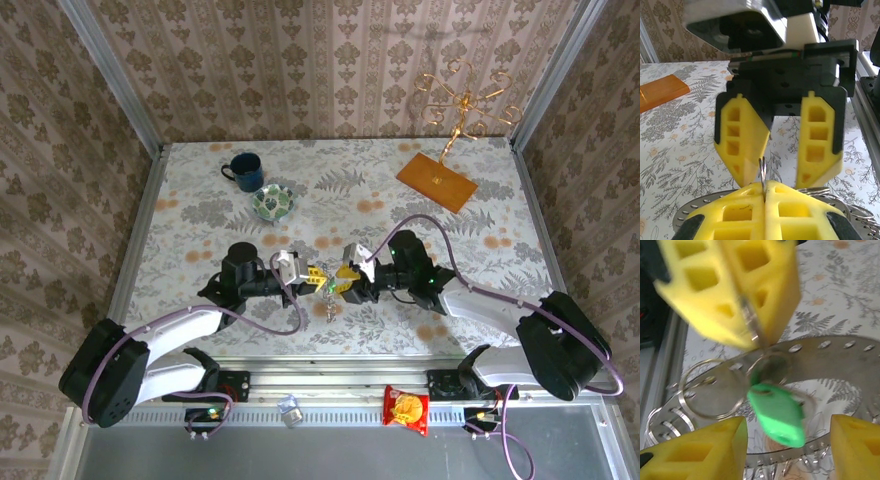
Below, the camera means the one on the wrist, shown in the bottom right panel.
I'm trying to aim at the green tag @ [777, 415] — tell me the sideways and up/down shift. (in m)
left by 0.005, then up by 0.005
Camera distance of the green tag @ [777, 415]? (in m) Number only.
0.092
